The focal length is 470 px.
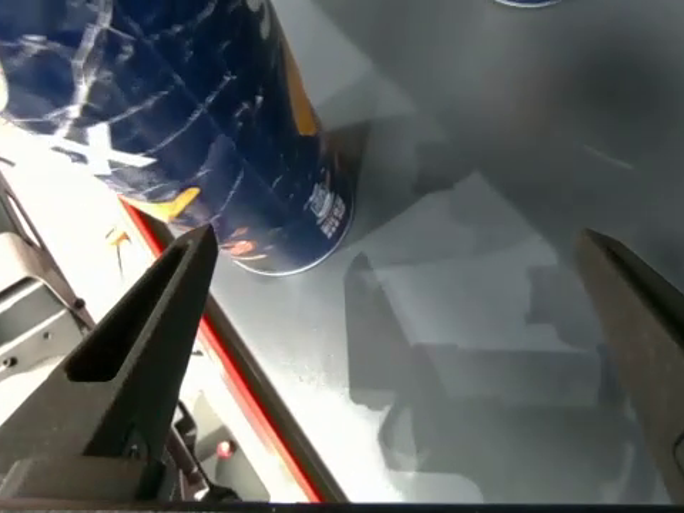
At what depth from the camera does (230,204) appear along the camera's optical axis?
14.1 centimetres

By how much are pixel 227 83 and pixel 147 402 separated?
7.2 centimetres

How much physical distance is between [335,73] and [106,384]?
0.717 ft

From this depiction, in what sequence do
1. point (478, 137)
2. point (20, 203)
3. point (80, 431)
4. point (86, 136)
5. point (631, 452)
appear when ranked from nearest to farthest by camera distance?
point (80, 431)
point (86, 136)
point (631, 452)
point (478, 137)
point (20, 203)

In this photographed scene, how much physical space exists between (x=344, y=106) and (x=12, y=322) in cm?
34.8

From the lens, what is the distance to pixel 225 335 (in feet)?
0.748

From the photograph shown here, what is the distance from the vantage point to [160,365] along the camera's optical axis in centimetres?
9.0

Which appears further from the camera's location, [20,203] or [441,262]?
[20,203]

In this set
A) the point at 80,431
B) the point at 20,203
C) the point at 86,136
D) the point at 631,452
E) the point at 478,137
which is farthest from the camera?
the point at 20,203

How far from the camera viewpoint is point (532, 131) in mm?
224

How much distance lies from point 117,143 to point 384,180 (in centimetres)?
15.0

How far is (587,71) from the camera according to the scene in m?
0.226

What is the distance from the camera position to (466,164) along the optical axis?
0.227 meters

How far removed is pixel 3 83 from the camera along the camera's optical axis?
0.260 feet

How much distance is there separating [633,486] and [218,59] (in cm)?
21.2

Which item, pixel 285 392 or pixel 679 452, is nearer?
pixel 679 452

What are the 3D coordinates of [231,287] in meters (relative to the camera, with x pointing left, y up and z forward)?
(0.054, -0.015, 0.234)

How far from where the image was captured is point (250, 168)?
13.4cm

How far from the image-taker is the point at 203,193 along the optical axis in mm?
130

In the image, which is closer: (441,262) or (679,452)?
(679,452)

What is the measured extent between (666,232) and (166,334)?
211 millimetres

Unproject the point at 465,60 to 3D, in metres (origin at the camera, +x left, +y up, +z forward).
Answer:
(-0.065, 0.104, 0.241)

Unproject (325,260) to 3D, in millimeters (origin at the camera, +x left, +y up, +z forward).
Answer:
(8, -2, 228)
